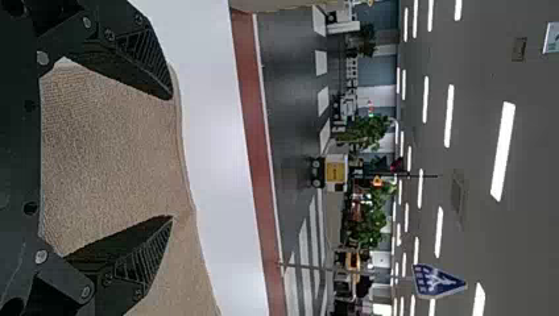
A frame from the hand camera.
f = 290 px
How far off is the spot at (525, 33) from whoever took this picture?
3.05 metres
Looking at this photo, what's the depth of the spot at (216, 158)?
0.45 metres
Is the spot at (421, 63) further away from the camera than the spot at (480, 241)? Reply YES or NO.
YES
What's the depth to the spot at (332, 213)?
8.22 metres
